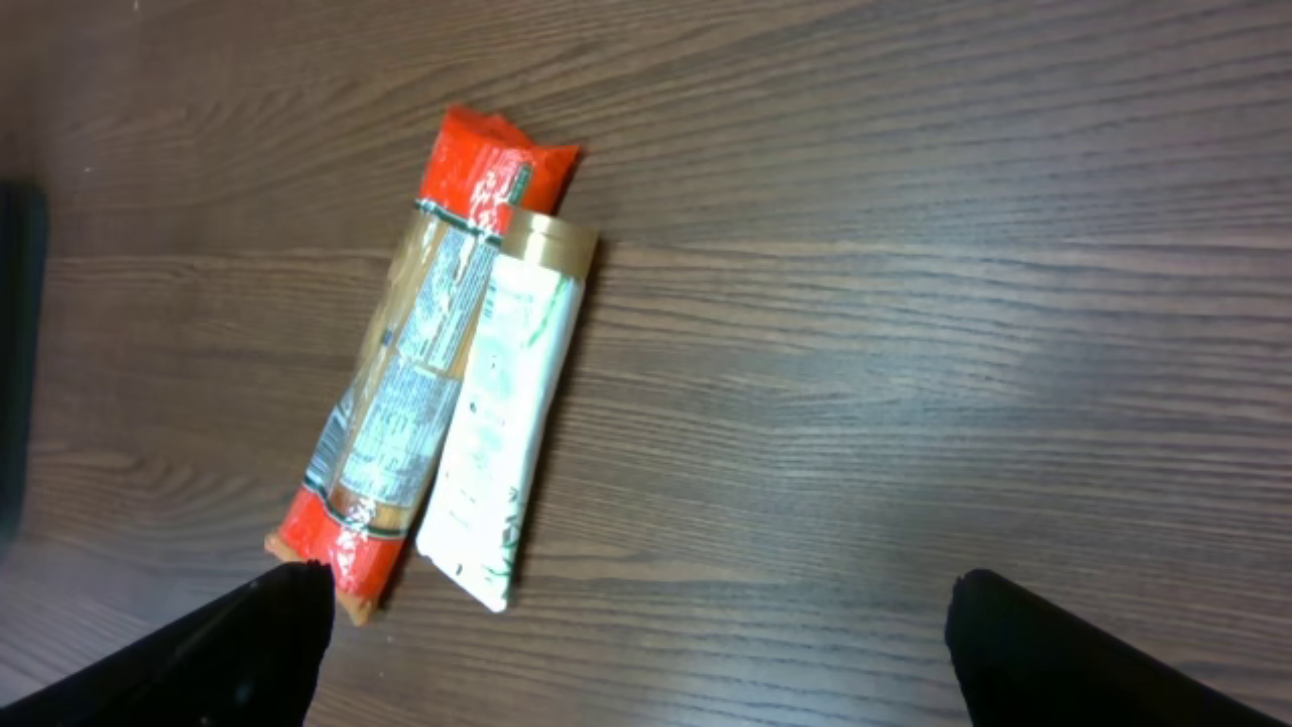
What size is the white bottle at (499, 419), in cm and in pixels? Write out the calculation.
True size ≈ 21.0 cm
Endpoints: (458, 585), (549, 218)
Size in the image = √((549 − 458)² + (585 − 218)²) = 378 px
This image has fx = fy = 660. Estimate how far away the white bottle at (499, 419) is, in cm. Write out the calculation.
Distance from the camera = focal length × true size / size in the image = 660 × 21.0 / 378 = 36.7 cm
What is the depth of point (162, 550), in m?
0.498
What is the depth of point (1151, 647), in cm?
25.7
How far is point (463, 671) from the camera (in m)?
0.382
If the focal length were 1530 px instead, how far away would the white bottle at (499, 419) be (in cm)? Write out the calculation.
Distance from the camera = focal length × true size / size in the image = 1530 × 21.0 / 378 = 85.0 cm
